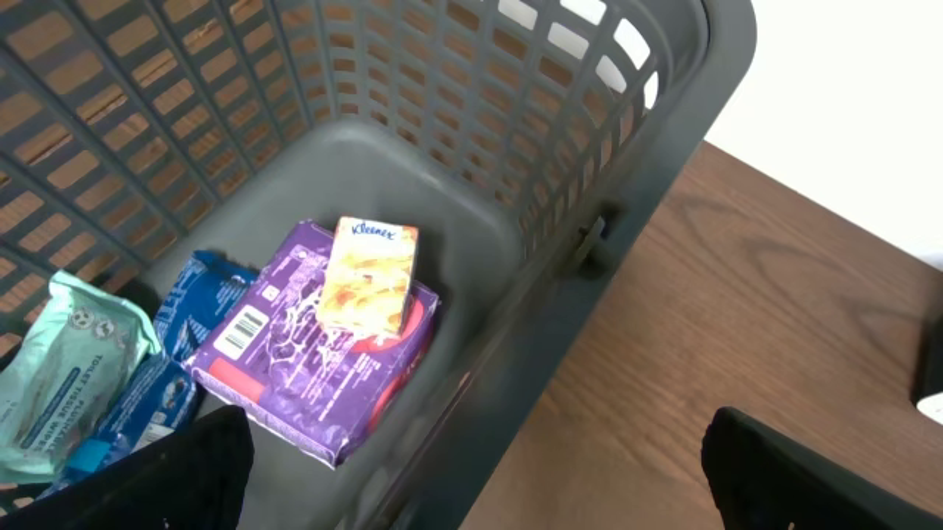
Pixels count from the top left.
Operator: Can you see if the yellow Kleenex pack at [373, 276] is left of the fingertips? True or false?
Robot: True.
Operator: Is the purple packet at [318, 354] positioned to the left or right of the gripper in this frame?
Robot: Left.
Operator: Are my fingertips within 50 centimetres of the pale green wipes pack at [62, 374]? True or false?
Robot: True.
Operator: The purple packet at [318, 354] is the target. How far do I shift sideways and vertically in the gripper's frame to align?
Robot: Left by 10.0 centimetres, down by 11.4 centimetres.
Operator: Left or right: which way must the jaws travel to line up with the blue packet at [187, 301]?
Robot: Left.
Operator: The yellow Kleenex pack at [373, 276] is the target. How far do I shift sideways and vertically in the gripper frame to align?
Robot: Left by 6.5 centimetres, down by 7.0 centimetres.
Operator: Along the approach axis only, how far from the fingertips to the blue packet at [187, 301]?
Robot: About 22.2 centimetres.
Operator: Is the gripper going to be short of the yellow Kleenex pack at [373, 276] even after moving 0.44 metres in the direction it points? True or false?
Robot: False.
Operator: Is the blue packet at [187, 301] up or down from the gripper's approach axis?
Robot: Down.
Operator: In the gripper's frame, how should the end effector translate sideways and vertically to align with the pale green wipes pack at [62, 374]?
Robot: Left by 25.5 centimetres, down by 11.7 centimetres.
